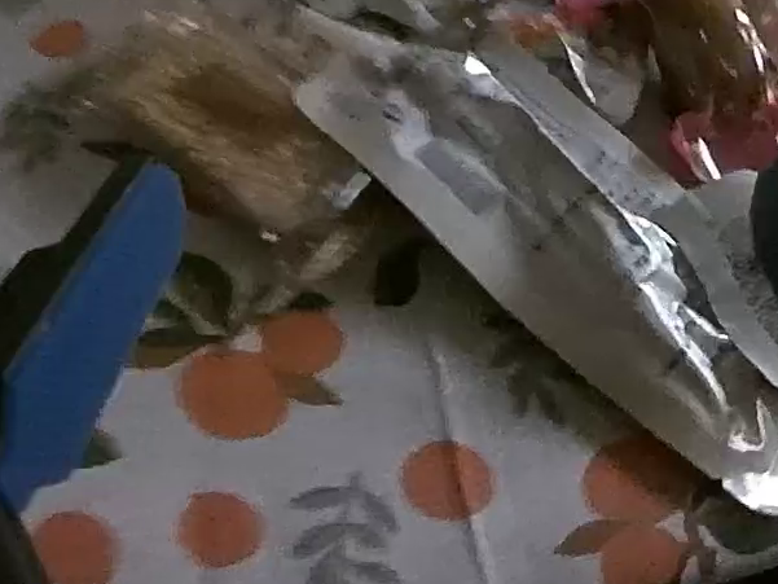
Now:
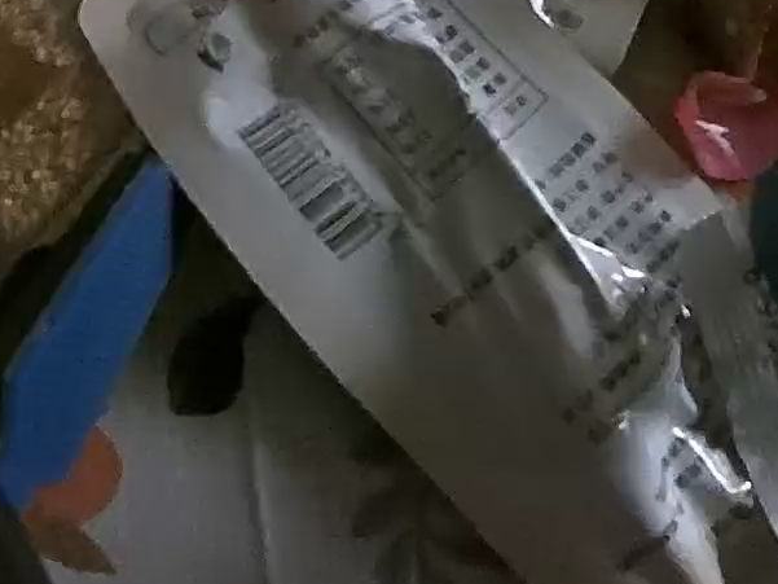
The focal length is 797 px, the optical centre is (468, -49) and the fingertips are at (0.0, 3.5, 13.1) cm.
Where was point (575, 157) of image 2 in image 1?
[600, 162]
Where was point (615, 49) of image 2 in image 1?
[624, 108]
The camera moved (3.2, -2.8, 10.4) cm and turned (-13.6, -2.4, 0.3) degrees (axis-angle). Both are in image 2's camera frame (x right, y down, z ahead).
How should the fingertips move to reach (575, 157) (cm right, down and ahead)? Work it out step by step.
Same point in image 1: (600, 162)
Lens distortion: small
Corrected for the turn = (600, 162) rotated by (13.6, 2.4, -0.3) degrees = (630, -32)
Shift in y = -32 − 157 = -189 px
Pixels from centre = -32 − (-49) = 17 px
Depth = (focal length × move down − pixels from centre × move ahead) / shift = (797 × (-2.8) − 17 × 10.4) / (-189) = (-2231.6 − 176.8) / (-189) = -2408.4 / (-189) = 12.7 cm
Right of the camera = (x − centre x) × depth / focal length = (575 − 468) × 12.7 / 797 = 1.7 cm
Down from the camera = (y − centre y) × depth / focal length = (157 − (-49)) × 12.7 / 797 = 3.3 cm
From the fingertips = (right, down, depth) − fingertips = (1.7, 3.3, 12.7) − (0.0, 3.5, 13.1) = (1.7, -0.2, -0.4) cm
If I closed now, would that point be between the fingertips? yes
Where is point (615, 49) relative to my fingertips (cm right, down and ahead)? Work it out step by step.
Same point in image 1: (624, 108)
Lens distortion: small
Corrected for the turn = (624, 108) rotated by (13.6, 2.4, -0.3) degrees = (656, -84)
Shift in y = -84 − 49 = -133 px
Pixels from centre = -84 − (-49) = -35 px
Depth = (focal length × move down − pixels from centre × move ahead) / shift = (797 × (-2.8) − (-35) × 10.4) / (-133) = (-2231.6 − (-364)) / (-133) = -1867.6 / (-133) = 14.0 cm
Right of the camera = (x − centre x) × depth / focal length = (615 − 468) × 14.0 / 797 = 2.6 cm
Down from the camera = (y − centre y) × depth / focal length = (49 − (-49)) × 14.0 / 797 = 1.7 cm
From the fingertips = (right, down, depth) − fingertips = (2.6, 1.7, 14.0) − (0.0, 3.5, 13.1) = (2.6, -1.8, 0.9) cm
If I closed now, would that point be between the fingertips? maybe
